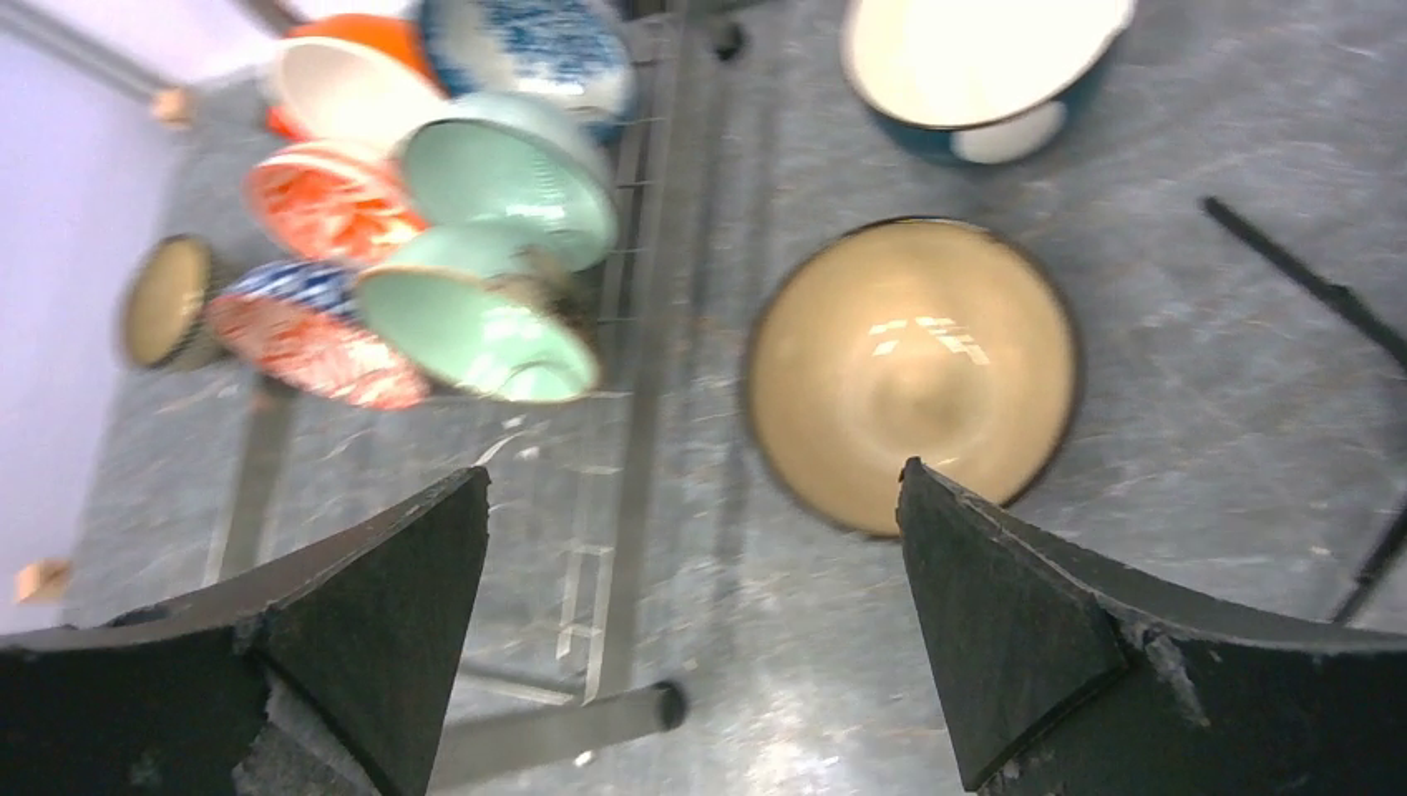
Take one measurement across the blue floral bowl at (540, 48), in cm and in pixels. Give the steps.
True size: about 11.0 cm
Opposite edges: (433, 71), (632, 71)
Apparent size = 632 - 433 = 199 px
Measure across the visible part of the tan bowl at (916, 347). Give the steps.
True size: about 12.7 cm
Opposite edges: (748, 419), (1071, 324)
Apparent size = sqrt((1071 - 748)^2 + (419 - 324)^2) = 337 px
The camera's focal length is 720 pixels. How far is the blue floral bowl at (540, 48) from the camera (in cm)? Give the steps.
Distance from the camera = focal length * true size / apparent size = 720 * 11.0 / 199 = 39.8 cm
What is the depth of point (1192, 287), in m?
0.296
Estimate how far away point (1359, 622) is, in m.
0.248
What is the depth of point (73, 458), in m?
0.704
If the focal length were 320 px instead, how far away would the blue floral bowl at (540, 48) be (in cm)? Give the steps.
Distance from the camera = focal length * true size / apparent size = 320 * 11.0 / 199 = 17.7 cm
